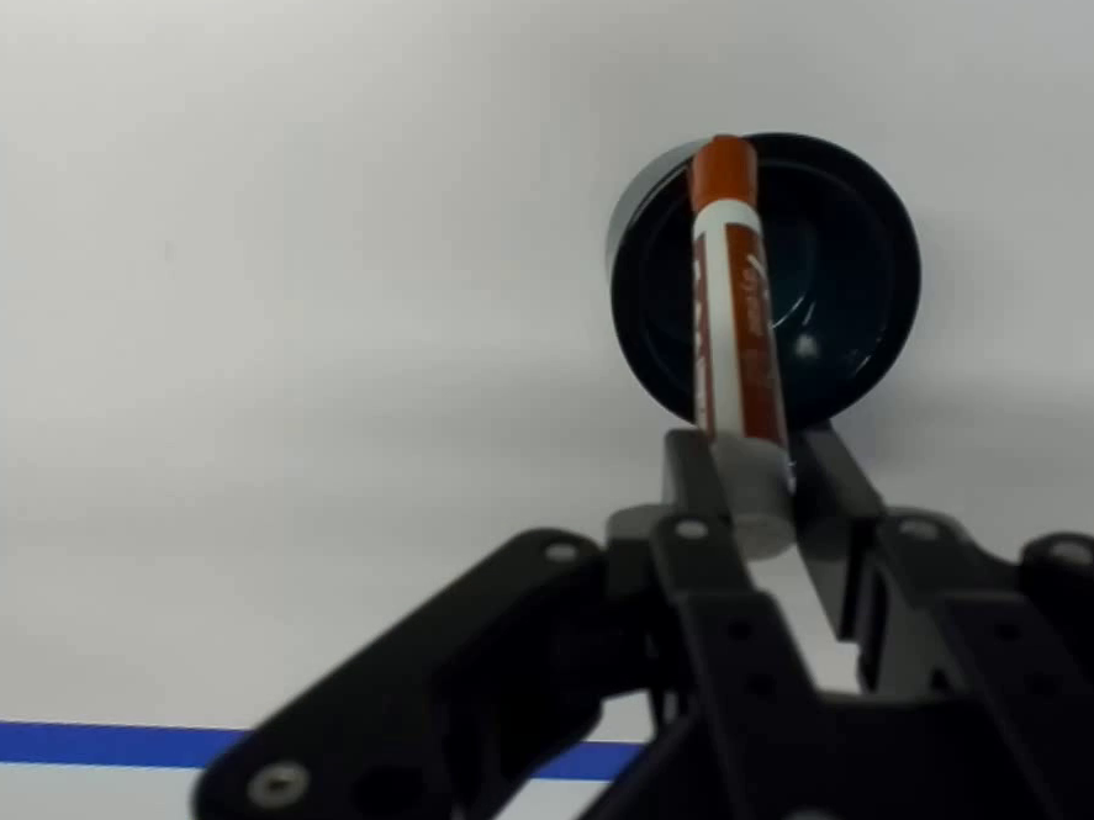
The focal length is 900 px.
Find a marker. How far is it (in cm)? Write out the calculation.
Location: (741, 421)
Opposite edges: (694, 352), (774, 343)
Size in the image = sqrt((774 - 694)^2 + (352 - 343)^2) = 81 px
Real size ≈ 1.7 cm
Depth = focal length * real size / size in the image = 900 * 1.7 / 81 = 18.9 cm
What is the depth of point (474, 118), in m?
0.365
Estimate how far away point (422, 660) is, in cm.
9.9
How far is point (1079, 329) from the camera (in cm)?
40.6
